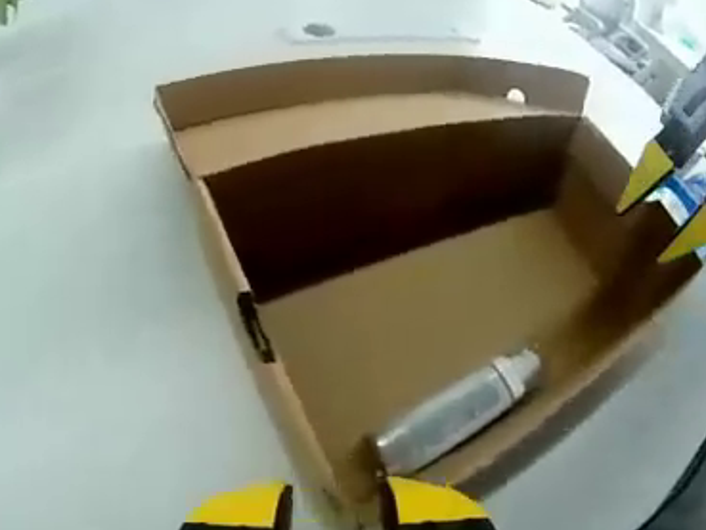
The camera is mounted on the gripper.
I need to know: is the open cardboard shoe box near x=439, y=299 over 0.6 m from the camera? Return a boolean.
False
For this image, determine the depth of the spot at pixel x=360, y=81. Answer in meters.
Approx. 0.337 m
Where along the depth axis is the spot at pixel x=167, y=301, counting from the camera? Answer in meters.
Approx. 0.223 m
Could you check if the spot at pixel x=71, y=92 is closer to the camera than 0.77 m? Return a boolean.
True
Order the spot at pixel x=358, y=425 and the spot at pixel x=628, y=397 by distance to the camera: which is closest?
The spot at pixel x=358, y=425
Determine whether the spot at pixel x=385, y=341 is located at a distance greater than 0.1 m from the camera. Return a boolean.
True
